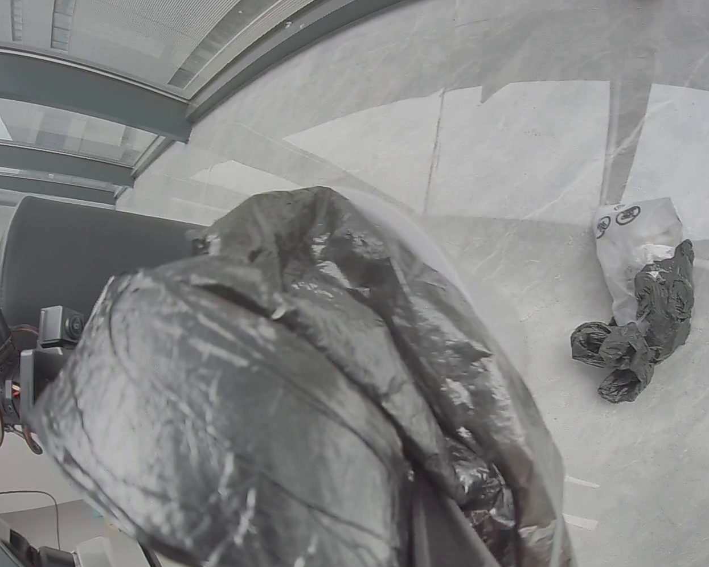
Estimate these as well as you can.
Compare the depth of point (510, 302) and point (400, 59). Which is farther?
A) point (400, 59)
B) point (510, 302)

A

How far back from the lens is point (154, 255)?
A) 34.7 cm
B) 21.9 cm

A

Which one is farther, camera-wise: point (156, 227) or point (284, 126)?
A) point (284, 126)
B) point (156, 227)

A

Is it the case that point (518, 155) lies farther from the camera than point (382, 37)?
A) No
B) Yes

A

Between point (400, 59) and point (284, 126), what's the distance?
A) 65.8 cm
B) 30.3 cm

B

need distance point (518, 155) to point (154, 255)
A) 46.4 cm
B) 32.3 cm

A

